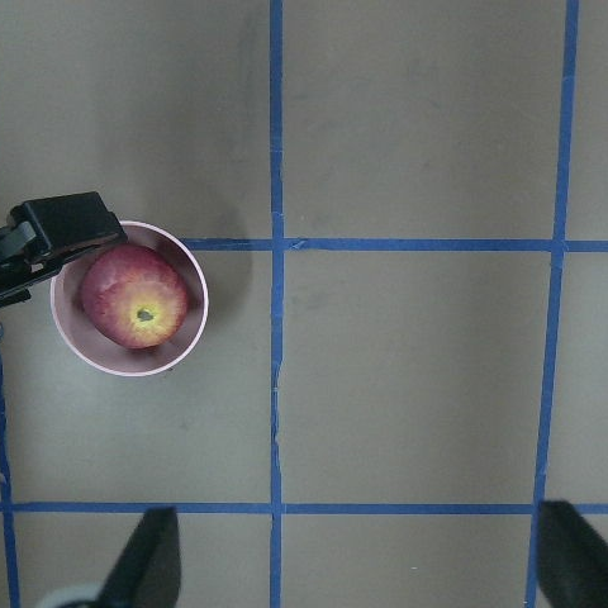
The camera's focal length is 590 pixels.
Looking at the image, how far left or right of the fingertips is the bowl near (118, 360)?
16.9 centimeters to the left
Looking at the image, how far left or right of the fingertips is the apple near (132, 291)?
14.9 centimeters to the left
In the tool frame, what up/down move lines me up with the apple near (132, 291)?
3.8 centimeters up
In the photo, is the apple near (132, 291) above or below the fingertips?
above
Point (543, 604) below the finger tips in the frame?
yes
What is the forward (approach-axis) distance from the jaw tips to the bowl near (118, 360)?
31.0 centimeters
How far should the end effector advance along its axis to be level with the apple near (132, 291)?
28.8 centimeters
